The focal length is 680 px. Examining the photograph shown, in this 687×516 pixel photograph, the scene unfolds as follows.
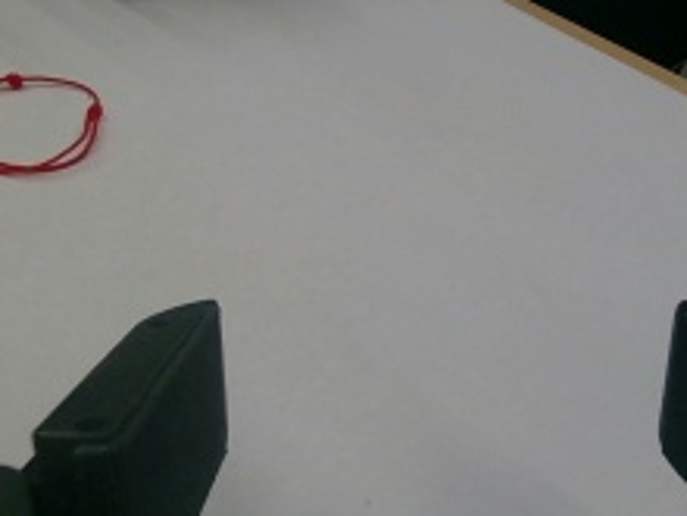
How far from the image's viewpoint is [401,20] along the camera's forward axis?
1.277 ft

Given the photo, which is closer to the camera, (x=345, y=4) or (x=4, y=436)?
(x=4, y=436)

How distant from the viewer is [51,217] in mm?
199

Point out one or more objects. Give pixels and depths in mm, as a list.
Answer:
- tabletop [476,173]: 273 mm

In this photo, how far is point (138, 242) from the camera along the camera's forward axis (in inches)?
7.82

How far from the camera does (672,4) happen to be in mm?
1648

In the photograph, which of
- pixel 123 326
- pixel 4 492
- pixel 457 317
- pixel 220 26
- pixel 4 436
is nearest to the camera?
pixel 4 492

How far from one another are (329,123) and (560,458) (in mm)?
162

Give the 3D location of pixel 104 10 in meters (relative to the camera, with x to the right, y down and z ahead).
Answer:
(-0.103, -0.107, 0.308)

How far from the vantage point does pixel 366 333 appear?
189 millimetres

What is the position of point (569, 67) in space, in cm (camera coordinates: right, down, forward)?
(13.3, -11.2, 39.8)

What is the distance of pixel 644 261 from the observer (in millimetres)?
253

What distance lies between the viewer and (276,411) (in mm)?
163

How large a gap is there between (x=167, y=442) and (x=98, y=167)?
165 mm

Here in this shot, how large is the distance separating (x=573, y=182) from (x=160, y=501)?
253 mm

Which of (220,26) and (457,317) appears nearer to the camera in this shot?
(457,317)

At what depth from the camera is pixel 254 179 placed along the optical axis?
0.773 feet

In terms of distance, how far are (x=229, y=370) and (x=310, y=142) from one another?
11.9cm
